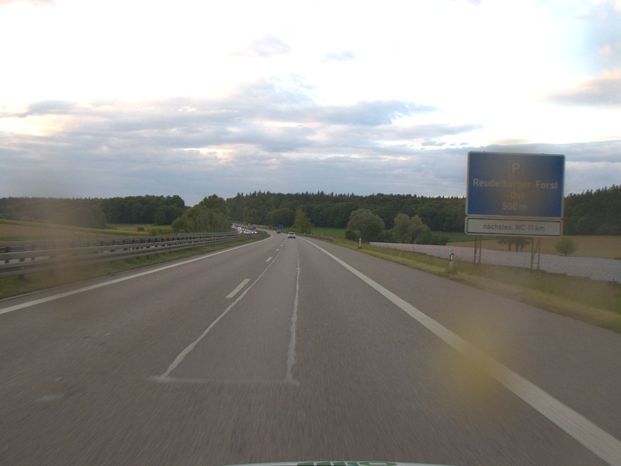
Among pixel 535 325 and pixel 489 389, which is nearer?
pixel 489 389

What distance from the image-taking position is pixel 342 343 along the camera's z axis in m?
8.64

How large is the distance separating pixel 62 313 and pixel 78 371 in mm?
5100

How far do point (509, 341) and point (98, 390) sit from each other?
5622 mm

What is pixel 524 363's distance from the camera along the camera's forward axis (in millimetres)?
7438

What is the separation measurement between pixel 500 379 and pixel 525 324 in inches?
172

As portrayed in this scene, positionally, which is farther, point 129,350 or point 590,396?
point 129,350

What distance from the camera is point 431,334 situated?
30.8 ft

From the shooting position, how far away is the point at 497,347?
333 inches

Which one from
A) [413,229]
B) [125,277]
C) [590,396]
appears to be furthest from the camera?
[413,229]

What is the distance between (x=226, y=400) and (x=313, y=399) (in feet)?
2.61

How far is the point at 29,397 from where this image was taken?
5.71m

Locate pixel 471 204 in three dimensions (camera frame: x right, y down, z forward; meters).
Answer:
(6.61, -1.10, 25.62)

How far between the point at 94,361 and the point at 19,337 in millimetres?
2248

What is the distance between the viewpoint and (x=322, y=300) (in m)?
14.0

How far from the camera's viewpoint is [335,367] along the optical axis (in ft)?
23.2

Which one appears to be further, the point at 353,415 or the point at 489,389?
the point at 489,389

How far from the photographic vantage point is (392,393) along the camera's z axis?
5938mm

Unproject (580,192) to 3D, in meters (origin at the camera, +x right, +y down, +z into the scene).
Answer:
(10.23, -1.45, 23.71)

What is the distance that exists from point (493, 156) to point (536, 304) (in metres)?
12.9

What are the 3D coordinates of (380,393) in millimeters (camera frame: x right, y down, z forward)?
(662, 1442, 5923)

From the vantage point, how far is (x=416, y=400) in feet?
18.9

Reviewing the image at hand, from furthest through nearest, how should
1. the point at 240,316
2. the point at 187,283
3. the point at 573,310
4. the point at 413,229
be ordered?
the point at 413,229, the point at 187,283, the point at 573,310, the point at 240,316
